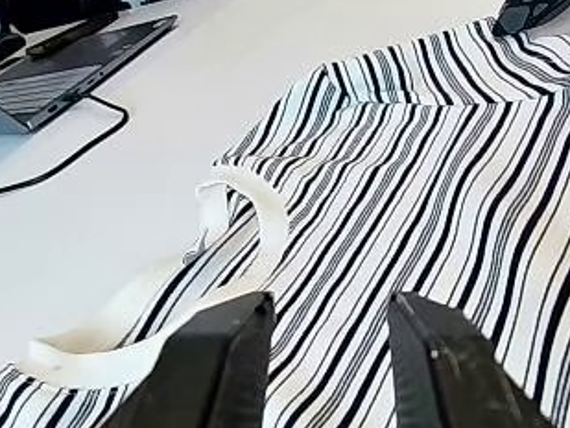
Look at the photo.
Q: I'm checking: the point at column 482, row 141 further than 10 centimetres from the camera? (Y/N)
A: Y
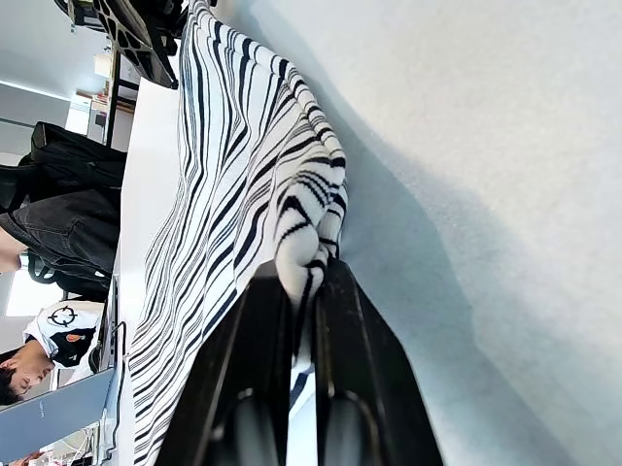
Q: I'm checking: the bunched hem at column 300, row 233 further than 20 centimetres from the camera? (Y/N)
A: N
